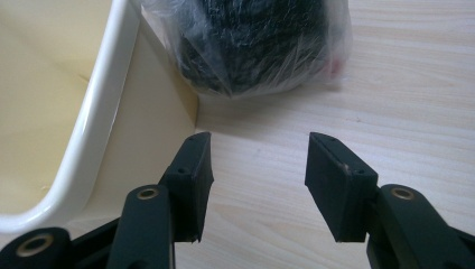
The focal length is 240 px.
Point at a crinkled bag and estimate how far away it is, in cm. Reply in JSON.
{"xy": [250, 47], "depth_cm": 17.3}
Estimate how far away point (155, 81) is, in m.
0.180
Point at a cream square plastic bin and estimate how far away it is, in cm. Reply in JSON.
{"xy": [96, 129], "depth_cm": 12.8}
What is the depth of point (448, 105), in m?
0.224
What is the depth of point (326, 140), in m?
0.093
